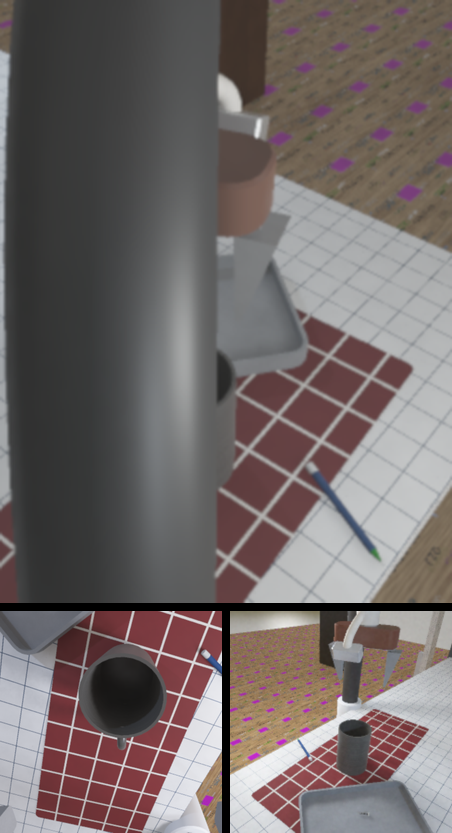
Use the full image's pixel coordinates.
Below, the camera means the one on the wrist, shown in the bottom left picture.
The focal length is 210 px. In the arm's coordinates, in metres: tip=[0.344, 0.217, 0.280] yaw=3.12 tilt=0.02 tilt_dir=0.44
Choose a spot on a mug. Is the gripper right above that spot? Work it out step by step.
Mug: pixel (123, 693)
Going straight down, the gripper lands at: (127, 689)
Offset right in the image ~ -0.007 m
Offset up in the image ~ -0.005 m
Image right, in the arm's axes = (cos(yaw), sin(yaw)) = (cos(3.12), sin(3.12)) = (-1.000, 0.022)
Image up, in the arm's axes = (-sin(yaw), cos(yaw)) = (-0.022, -1.000)
Move = offset right * image right + offset up * image up = -0.007 * (-1.000, 0.022) + (-0.005) * (-0.022, -1.000) = (0.007, 0.005) m
Goal = tip + move = (0.344, 0.217) + (0.007, 0.005) = (0.351, 0.222) m
Distance to move = sqrt(0.007**2 + 0.005**2) = 0.009 m
Lined up (within 0.02 m)? 0.009 < 0.02, so yes
